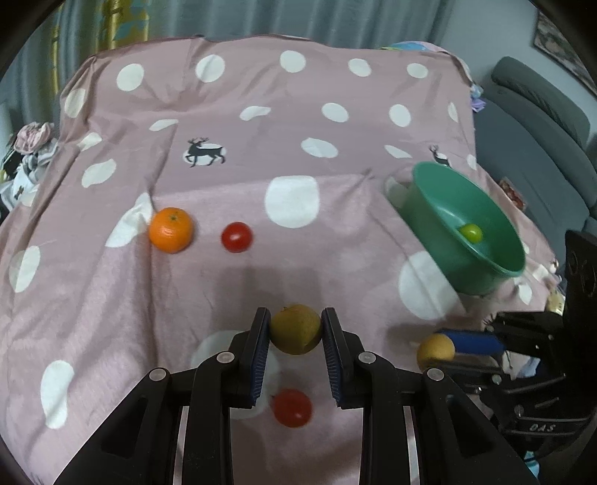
(1) Is the pink spotted cloth seen at (112,299) nearer the camera than the bowl seen at (429,209), or is it the reverse?
[A] the bowl
[B] the pink spotted cloth
Solution: [B] the pink spotted cloth
(2) I want the one farther from the camera, the yellow-green round fruit seen at (296,332) or the point at (412,192).
[A] the yellow-green round fruit seen at (296,332)
[B] the point at (412,192)
Solution: [B] the point at (412,192)
(3) What depth does the camera see the red tomato seen at (236,237) at?
[A] 0.095 m
[B] 0.207 m
[C] 0.449 m
[D] 0.044 m
Solution: [B] 0.207 m
